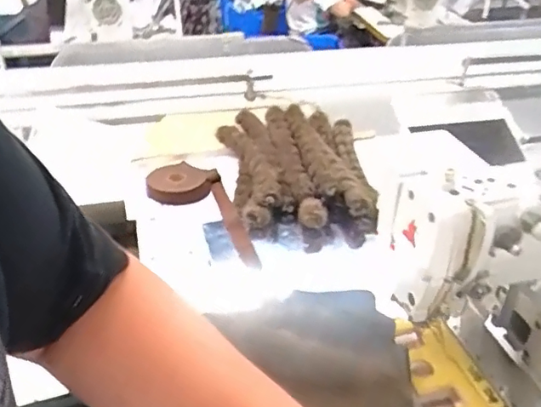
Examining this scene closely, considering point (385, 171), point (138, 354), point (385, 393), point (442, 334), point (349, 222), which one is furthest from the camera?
point (385, 171)

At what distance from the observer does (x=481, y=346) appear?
2.459ft

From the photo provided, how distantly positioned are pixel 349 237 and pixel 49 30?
2.198 m

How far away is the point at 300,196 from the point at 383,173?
46.8 centimetres

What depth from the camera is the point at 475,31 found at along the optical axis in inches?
83.49

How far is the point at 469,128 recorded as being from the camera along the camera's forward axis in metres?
1.788

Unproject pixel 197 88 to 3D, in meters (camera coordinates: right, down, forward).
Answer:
(-0.212, -0.335, 1.626)

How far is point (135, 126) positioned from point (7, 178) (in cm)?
132.1

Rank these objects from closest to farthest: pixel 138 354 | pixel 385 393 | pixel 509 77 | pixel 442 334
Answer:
pixel 138 354 → pixel 385 393 → pixel 442 334 → pixel 509 77

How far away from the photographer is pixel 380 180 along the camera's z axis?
1.466 m

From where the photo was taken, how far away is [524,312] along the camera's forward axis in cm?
70.6

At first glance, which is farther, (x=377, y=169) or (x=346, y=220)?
(x=377, y=169)

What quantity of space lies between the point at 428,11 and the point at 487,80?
1.069 m

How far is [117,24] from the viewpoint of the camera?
233.8cm

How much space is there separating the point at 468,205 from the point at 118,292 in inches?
15.32

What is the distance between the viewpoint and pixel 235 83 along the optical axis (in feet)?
5.538

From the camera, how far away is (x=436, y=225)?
24.30 inches

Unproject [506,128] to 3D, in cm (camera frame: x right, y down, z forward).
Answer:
(75.8, -24.0, 176.3)

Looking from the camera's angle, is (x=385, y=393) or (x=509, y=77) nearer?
(x=385, y=393)

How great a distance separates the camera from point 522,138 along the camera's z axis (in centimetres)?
173.4

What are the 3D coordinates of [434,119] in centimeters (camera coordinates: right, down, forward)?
(51.9, -26.3, 174.3)

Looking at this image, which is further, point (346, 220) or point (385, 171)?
point (385, 171)

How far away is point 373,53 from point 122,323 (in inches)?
67.12
